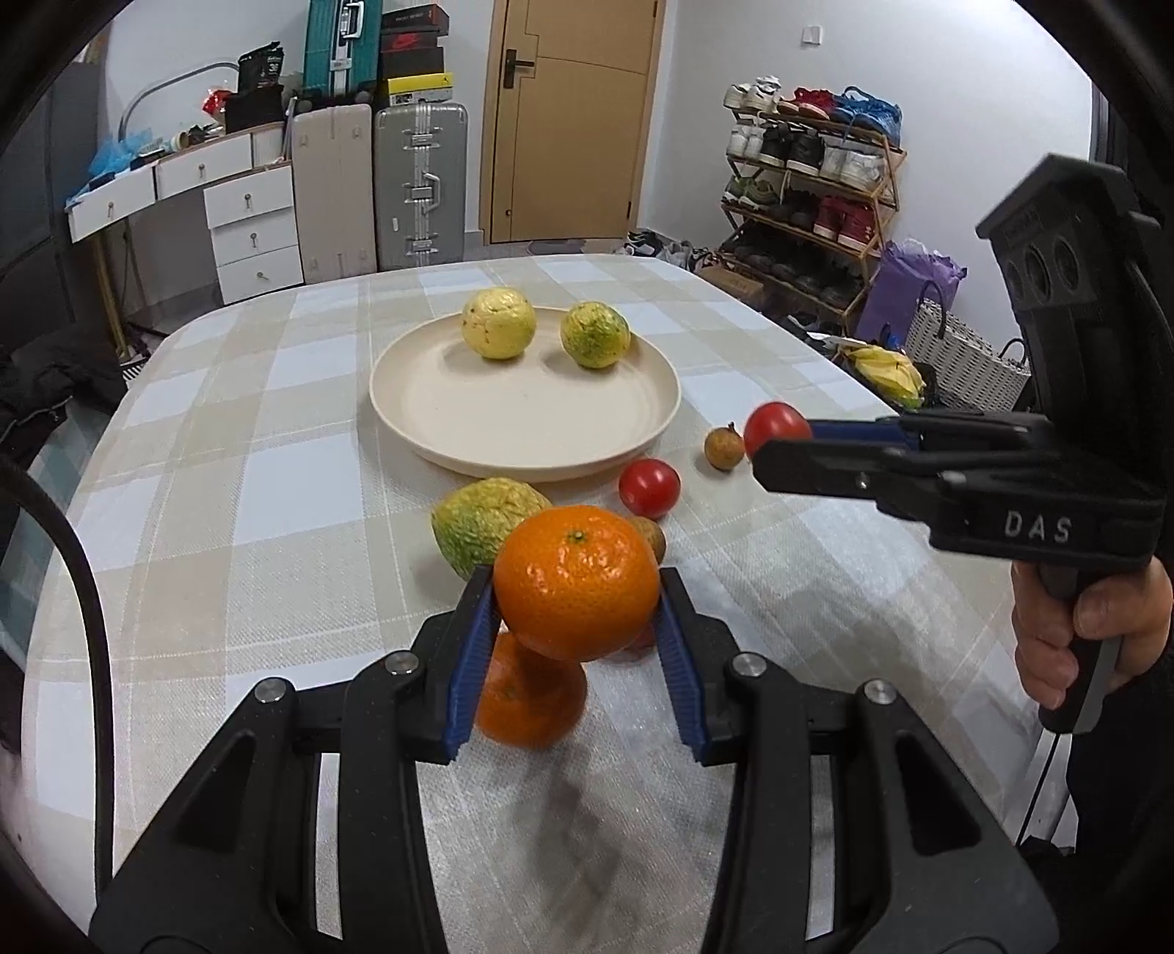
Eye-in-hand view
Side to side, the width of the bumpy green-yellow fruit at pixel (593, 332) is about 4.9 centimeters.
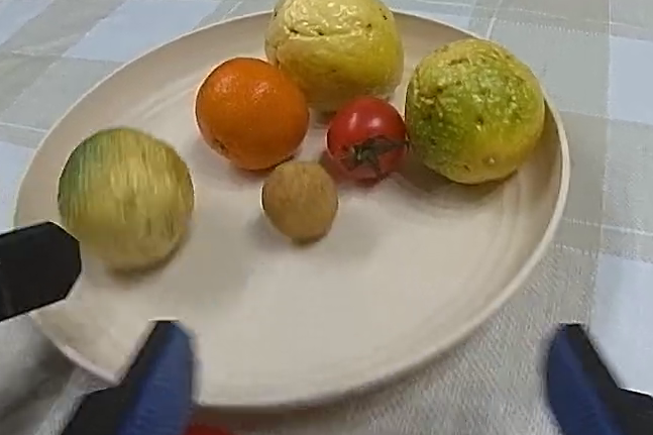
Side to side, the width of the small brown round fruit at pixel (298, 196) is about 2.5 centimeters.
